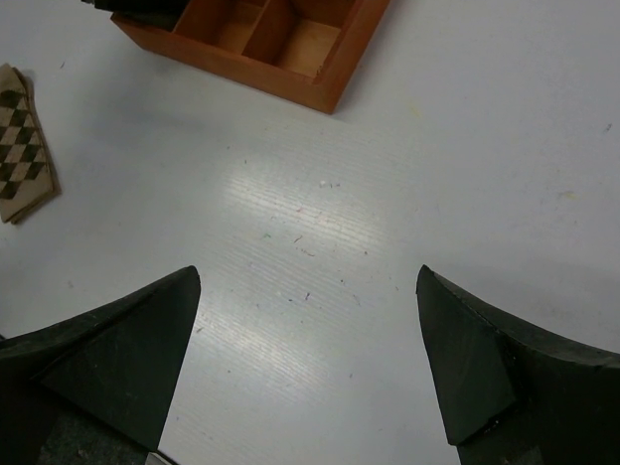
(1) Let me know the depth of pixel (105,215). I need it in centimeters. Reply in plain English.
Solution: Pixel (105,215) appears at a camera distance of 42.6 centimeters.
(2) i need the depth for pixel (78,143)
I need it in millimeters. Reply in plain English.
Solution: Relative to the camera, pixel (78,143) sits at a depth of 459 millimeters.
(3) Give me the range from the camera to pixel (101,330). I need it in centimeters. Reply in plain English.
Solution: Seen from the camera, pixel (101,330) lies at a depth of 8.7 centimeters.
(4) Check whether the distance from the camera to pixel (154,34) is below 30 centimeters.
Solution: no
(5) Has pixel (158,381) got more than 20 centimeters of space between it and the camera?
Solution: no
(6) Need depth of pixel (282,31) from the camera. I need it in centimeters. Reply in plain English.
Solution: From the viewpoint of this photo, pixel (282,31) is 39.2 centimeters away.
